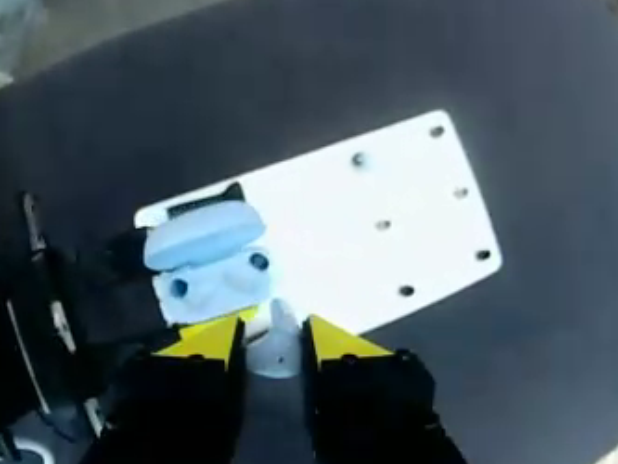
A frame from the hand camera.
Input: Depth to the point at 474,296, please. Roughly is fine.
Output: approximately 34 centimetres
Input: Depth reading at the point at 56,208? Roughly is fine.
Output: approximately 31 centimetres
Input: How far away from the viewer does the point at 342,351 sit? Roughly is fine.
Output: approximately 10 centimetres
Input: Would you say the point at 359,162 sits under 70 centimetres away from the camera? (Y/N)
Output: Y
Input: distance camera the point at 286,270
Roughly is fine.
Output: approximately 32 centimetres
